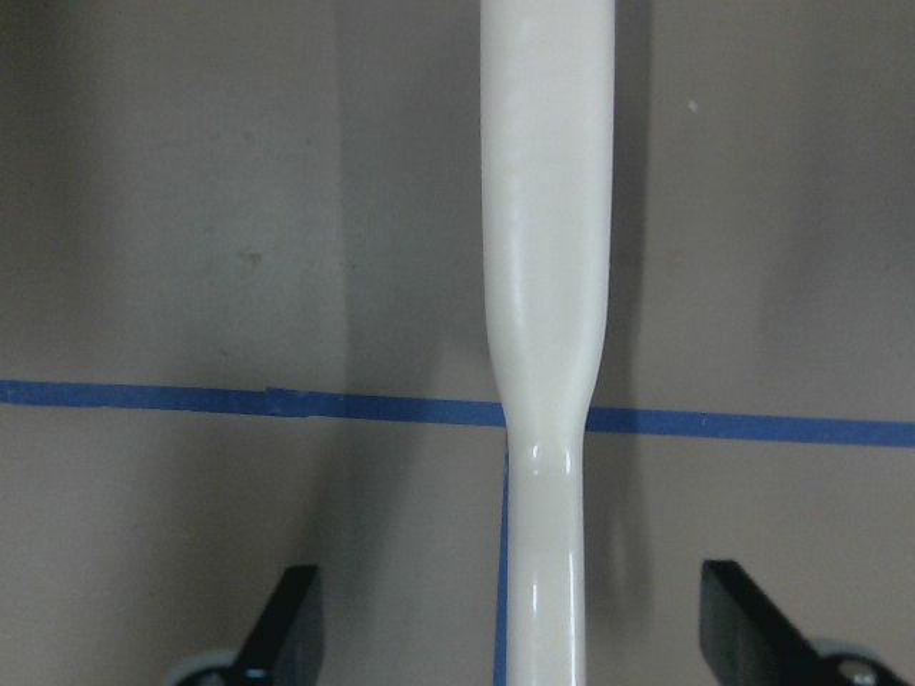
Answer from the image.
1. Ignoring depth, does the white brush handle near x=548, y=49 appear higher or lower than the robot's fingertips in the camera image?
Higher.
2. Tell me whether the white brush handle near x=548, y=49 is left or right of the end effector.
Right.
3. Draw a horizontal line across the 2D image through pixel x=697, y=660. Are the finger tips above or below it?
Above.
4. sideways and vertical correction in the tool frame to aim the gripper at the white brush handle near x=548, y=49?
Right 12 mm, up 138 mm.
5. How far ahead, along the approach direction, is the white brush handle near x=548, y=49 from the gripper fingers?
Roughly 41 mm.
